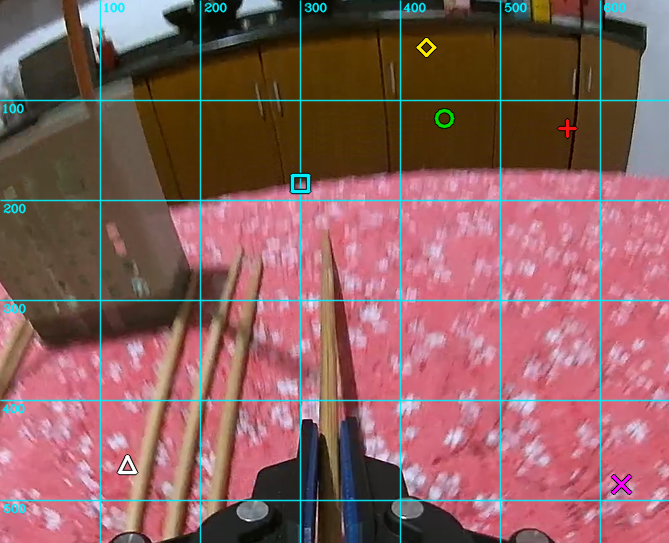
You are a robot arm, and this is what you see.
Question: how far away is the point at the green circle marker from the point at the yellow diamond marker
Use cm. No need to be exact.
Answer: 27 centimetres

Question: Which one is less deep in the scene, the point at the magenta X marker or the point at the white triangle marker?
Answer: the point at the magenta X marker

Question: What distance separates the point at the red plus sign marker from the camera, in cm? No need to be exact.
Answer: 138 centimetres

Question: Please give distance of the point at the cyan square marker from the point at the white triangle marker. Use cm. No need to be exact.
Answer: 134 centimetres

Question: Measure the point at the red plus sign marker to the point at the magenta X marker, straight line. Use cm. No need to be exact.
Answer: 165 centimetres

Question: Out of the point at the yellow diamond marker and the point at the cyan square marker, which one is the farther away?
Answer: the point at the cyan square marker

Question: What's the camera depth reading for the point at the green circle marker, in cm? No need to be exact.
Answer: 134 centimetres

